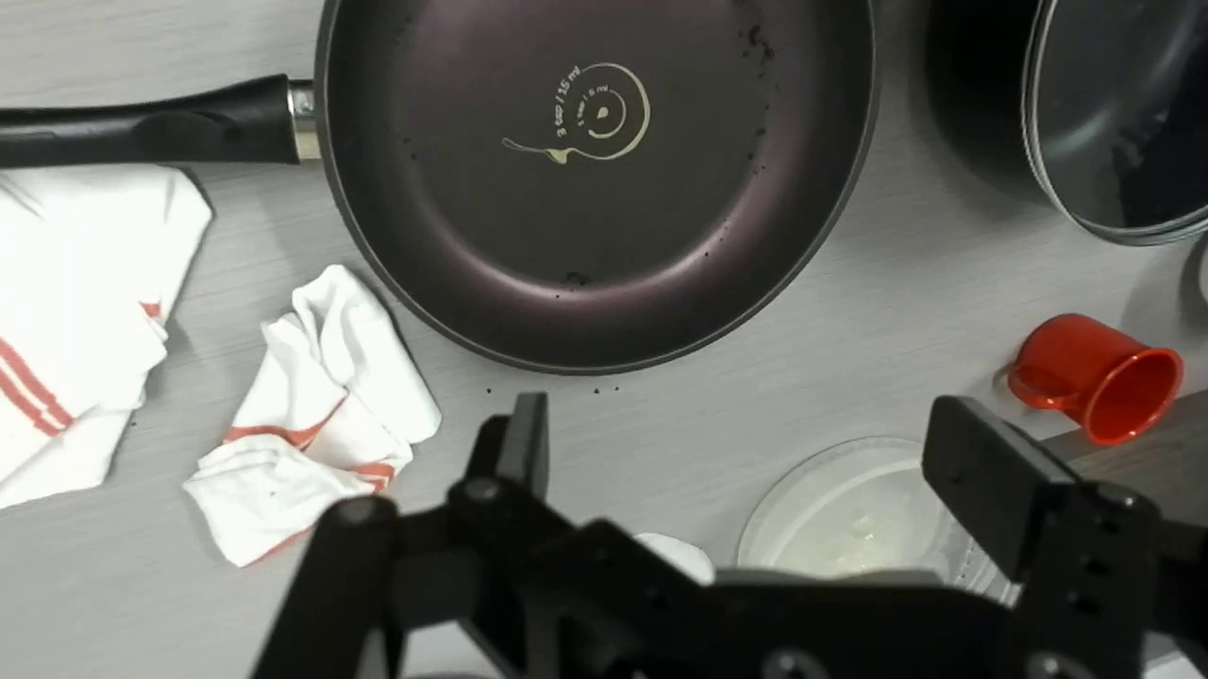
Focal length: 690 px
### Along the camera's left-right direction, which way would the cup seen at <1088, 373> have to move to get closer to the black handle seen at <224, 125>: left or right? Return JSON.
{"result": "left"}

### If the robot grabbed at the view's centre and missed the cup seen at <1088, 373>, which way should the next attempt move, left or right? Return JSON.
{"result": "right"}

### With depth measured from the camera, does `depth(the black handle seen at <224, 125>) > depth(the cup seen at <1088, 373>)` hold? Return JSON.
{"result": "no"}

### To retreat from the black handle seen at <224, 125>, should a gripper at the image's centre head right or left in the picture? Return JSON.
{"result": "right"}

